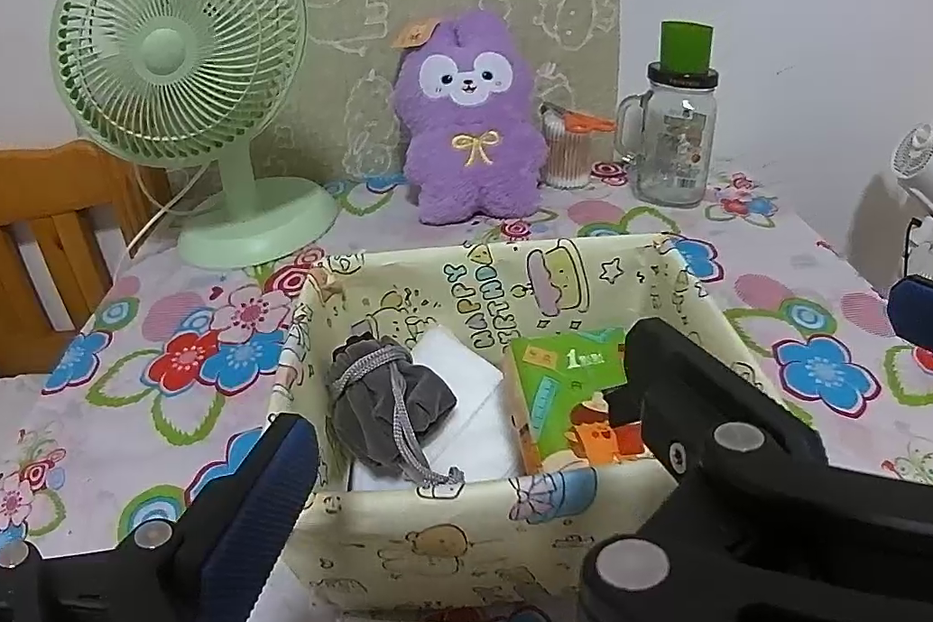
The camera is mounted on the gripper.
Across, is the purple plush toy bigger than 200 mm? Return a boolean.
False
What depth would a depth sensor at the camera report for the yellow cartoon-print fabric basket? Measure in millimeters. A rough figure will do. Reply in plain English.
Looking through the camera, the yellow cartoon-print fabric basket is about 172 mm away.
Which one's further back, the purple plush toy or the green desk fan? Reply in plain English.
Depth comparison of the purple plush toy and the green desk fan: the farther is the purple plush toy.
